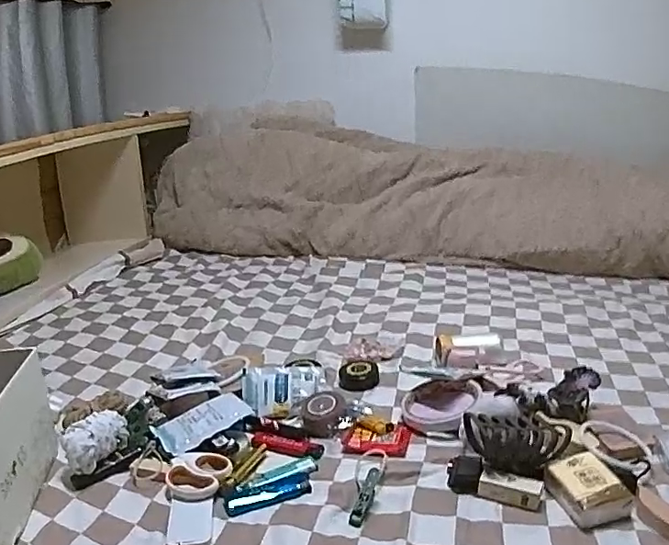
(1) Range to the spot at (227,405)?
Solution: The spot at (227,405) appears at a camera distance of 22.7 in.
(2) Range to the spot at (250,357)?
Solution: The spot at (250,357) appears at a camera distance of 30.1 in.
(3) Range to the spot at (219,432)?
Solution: The spot at (219,432) appears at a camera distance of 21.4 in.
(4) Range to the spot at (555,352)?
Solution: The spot at (555,352) appears at a camera distance of 28.8 in.
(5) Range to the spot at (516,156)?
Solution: The spot at (516,156) appears at a camera distance of 48.5 in.
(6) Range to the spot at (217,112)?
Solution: The spot at (217,112) appears at a camera distance of 55.6 in.
